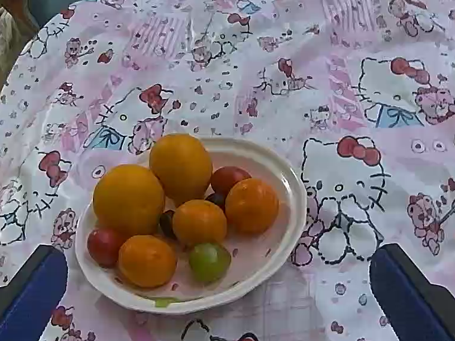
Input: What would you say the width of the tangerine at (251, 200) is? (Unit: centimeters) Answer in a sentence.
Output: The real width of the tangerine at (251, 200) is roughly 4.3 cm.
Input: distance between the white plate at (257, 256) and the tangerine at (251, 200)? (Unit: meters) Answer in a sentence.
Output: Measured in 3D, the distance from the white plate at (257, 256) to the tangerine at (251, 200) is 0.045 m.
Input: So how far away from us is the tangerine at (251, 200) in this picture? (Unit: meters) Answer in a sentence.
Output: Seen from the camera, the tangerine at (251, 200) lies at a depth of 0.286 m.
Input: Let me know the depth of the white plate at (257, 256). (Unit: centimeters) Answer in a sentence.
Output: The camera is separated from the white plate at (257, 256) by 27.4 cm.
